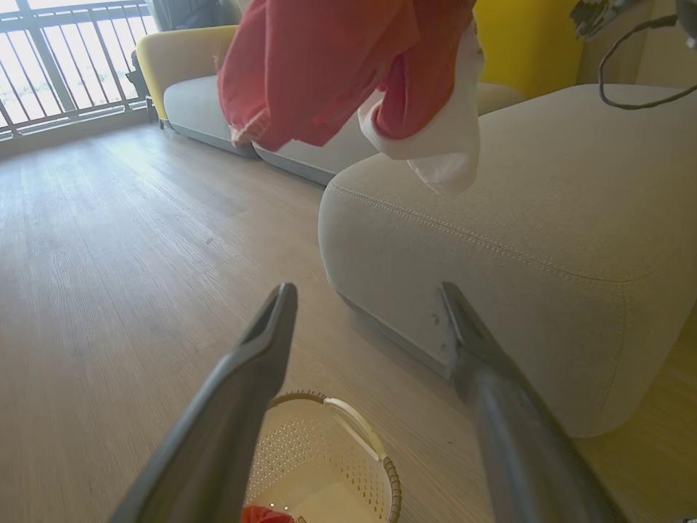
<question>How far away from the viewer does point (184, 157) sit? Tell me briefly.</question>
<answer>210.3 cm, roughly.</answer>
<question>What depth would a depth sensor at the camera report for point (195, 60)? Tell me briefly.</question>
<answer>245.7 cm.</answer>
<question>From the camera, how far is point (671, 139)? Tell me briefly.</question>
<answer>Looks like 53.7 cm.</answer>
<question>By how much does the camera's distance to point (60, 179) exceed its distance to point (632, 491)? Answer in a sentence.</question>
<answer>The gap is 158.5 cm.</answer>
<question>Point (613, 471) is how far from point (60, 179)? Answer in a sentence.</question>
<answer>It comes to 263.9 cm.</answer>
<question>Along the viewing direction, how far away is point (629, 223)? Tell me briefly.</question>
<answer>Maybe 37.8 cm.</answer>
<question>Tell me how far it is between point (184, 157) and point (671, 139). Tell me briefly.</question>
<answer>approx 219.0 cm</answer>
